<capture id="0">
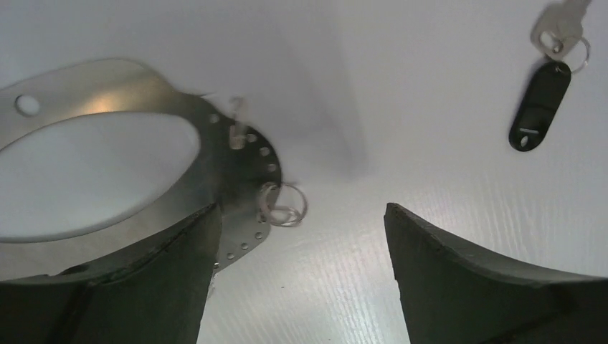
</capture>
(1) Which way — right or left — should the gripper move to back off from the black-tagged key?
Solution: Left.
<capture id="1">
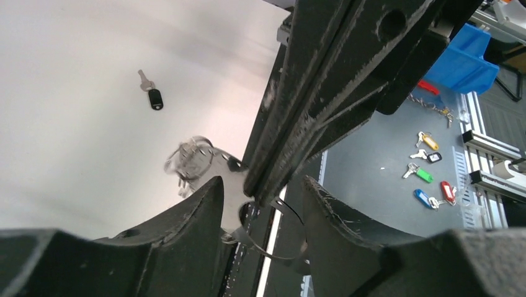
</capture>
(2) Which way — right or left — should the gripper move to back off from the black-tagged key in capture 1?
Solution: Right.
